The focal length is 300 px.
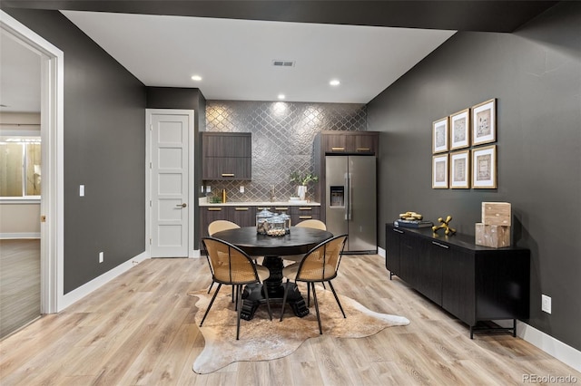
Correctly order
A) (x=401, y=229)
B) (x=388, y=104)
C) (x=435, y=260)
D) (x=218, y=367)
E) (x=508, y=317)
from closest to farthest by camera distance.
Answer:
(x=218, y=367) → (x=508, y=317) → (x=435, y=260) → (x=401, y=229) → (x=388, y=104)

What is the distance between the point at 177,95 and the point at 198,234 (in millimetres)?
2418

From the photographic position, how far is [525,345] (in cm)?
233

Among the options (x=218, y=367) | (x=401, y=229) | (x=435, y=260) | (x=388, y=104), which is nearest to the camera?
(x=218, y=367)

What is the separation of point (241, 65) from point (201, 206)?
7.94 feet

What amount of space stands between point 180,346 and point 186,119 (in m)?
3.87

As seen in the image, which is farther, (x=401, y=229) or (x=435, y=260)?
(x=401, y=229)

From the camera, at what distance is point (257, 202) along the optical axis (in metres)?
5.60

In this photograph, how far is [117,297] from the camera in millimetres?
3301

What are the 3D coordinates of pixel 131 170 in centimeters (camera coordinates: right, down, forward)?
(-242, -34, 453)

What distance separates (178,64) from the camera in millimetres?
4121

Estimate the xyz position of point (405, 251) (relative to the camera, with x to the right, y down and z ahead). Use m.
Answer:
(1.34, 0.68, 3.48)

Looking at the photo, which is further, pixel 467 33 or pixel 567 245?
pixel 467 33

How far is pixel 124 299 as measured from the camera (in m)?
3.26

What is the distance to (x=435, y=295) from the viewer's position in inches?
113

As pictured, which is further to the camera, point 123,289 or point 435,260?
point 123,289

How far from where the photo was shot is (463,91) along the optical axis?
3.18 metres

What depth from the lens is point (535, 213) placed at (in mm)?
2338

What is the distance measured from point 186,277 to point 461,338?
323 cm

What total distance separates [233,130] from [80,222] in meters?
3.23

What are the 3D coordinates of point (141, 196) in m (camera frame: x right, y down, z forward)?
(-2.44, 0.05, 4.88)

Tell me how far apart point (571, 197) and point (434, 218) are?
165 cm

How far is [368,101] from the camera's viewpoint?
591 centimetres
